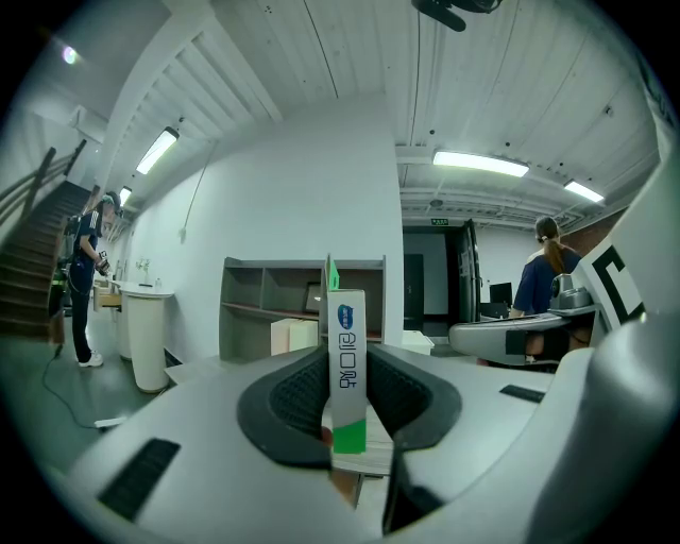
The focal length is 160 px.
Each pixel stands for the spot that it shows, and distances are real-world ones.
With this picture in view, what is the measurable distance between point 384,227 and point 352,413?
2.689 feet

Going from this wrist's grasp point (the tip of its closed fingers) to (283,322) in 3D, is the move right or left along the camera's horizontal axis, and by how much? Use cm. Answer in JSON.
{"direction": "left", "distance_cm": 24.2}

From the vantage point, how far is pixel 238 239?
3.311 feet

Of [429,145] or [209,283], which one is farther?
[429,145]

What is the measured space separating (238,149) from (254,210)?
91.9 centimetres

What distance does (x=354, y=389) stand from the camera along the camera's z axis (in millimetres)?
93

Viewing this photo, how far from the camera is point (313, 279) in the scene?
845 mm

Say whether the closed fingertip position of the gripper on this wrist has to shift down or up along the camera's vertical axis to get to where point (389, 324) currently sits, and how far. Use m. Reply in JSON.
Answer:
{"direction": "down", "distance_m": 0.215}

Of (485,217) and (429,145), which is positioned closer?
(429,145)

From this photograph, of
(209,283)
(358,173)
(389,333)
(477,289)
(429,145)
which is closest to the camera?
(389,333)

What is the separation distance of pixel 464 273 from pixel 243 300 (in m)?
3.987

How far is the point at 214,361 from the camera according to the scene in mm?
713

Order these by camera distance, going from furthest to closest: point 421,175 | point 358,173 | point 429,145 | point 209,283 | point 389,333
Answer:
1. point 421,175
2. point 429,145
3. point 209,283
4. point 358,173
5. point 389,333

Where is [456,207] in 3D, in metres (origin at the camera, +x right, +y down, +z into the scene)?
(2.470, -1.343, 2.950)

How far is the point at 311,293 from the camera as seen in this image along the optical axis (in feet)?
2.675

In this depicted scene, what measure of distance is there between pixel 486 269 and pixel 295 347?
4.221 m

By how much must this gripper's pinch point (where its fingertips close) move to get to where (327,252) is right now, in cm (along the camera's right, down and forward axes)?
(-8.9, -14.5, 74.6)

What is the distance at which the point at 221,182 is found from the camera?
117.8 centimetres

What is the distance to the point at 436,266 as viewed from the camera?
12.166 ft

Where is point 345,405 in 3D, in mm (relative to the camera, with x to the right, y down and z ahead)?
(2, 92, 89)

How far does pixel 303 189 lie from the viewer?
37.47 inches

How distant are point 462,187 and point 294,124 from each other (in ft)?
9.001

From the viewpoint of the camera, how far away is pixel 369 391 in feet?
0.308

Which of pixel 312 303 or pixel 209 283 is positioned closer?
pixel 312 303

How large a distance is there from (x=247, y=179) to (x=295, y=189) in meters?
0.537

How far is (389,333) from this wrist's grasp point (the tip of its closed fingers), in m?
0.705

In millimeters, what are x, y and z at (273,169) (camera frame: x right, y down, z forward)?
(-522, -754, 1043)
